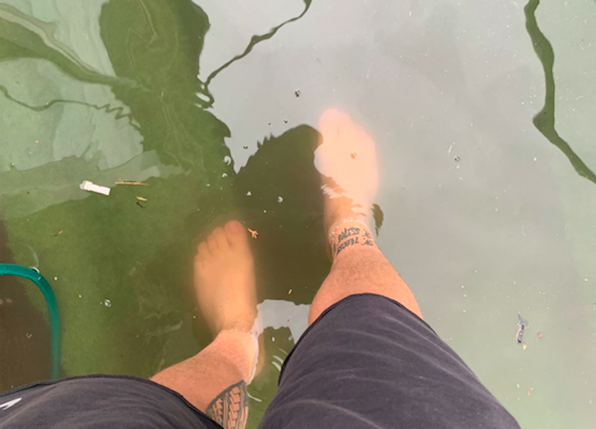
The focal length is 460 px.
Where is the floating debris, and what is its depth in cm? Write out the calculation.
Pixel: (132, 183)
Edges: (114, 182), (150, 185)
Span in pixels = sqrt((150 - 114)**2 + (185 - 182)**2) = 36 px
Physical span ~ 6.0 cm
Distance = focal length * physical span / span in pixels = 460 * 6.0 / 36 = 76.7 cm
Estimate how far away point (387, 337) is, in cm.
51.2
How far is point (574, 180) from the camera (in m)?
0.74
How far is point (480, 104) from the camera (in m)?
0.74
